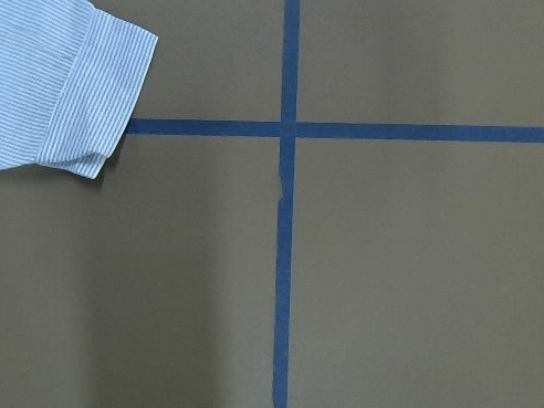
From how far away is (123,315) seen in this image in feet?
1.118

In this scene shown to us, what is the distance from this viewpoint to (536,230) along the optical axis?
1.099 ft

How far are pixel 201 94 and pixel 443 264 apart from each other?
194 millimetres

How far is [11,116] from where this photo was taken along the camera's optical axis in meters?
0.338

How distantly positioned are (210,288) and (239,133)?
104 millimetres

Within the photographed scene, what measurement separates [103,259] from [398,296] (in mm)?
198

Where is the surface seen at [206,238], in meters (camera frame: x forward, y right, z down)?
(0.338, -0.044, 0.023)

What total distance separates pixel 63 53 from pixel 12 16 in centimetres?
4.2

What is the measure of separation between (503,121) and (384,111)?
7.8 cm

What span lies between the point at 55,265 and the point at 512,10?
341 millimetres

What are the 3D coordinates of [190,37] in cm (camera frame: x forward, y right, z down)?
(33.4, -5.3, -10.8)

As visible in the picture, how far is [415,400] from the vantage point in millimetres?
341

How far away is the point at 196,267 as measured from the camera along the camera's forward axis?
0.339 metres

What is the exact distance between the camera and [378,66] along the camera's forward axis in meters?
0.333

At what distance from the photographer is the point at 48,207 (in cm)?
34.0

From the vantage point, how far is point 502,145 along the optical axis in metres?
0.334

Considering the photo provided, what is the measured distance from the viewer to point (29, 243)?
341 mm

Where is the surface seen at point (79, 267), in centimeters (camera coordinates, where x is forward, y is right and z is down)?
(34.0, -12.9, 4.2)
